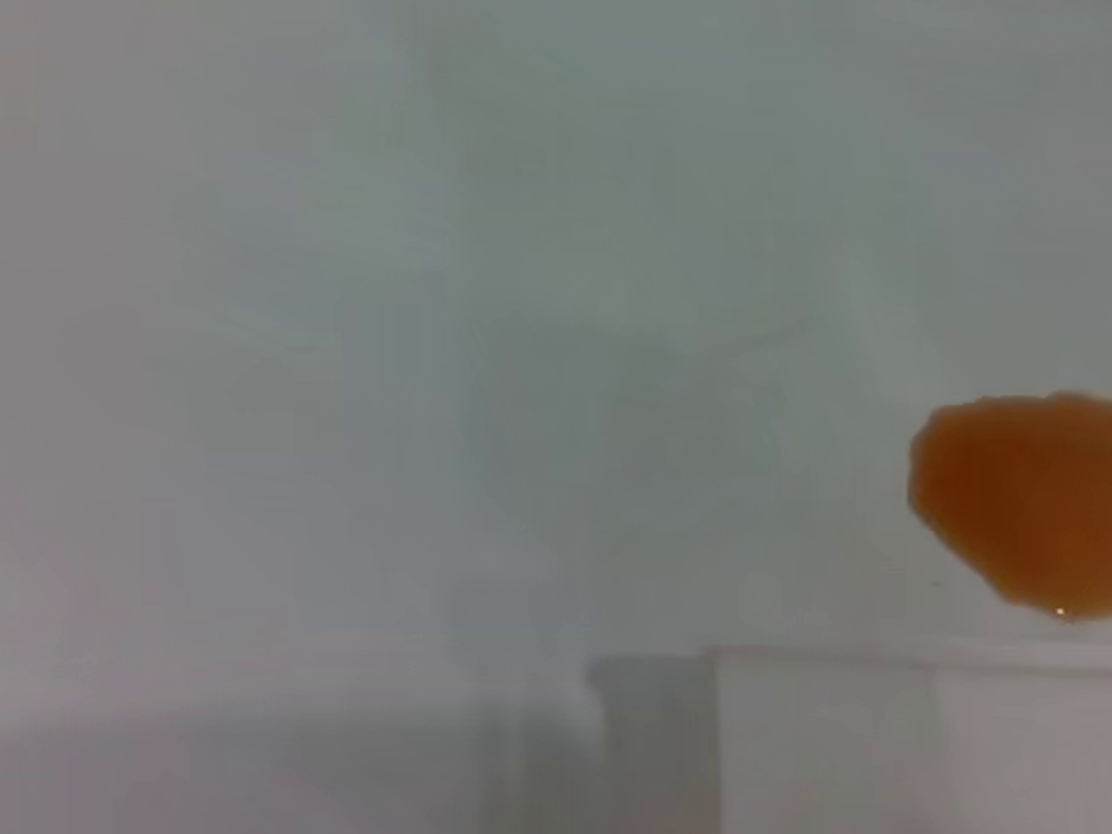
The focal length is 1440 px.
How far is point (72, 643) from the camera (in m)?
0.228
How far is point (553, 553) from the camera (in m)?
0.238
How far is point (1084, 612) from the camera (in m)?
0.237
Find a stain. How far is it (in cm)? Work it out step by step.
Pixel: (1089, 508)
Opposite edges: (1064, 618), (1097, 400)
Span in the image = √((1097 − 1064)² + (618 − 400)²) = 220 px
Real span ≈ 3.9 cm
Distance = focal length × real span ÷ span in the image = 1440 × 3.9 ÷ 220 = 25.5 cm
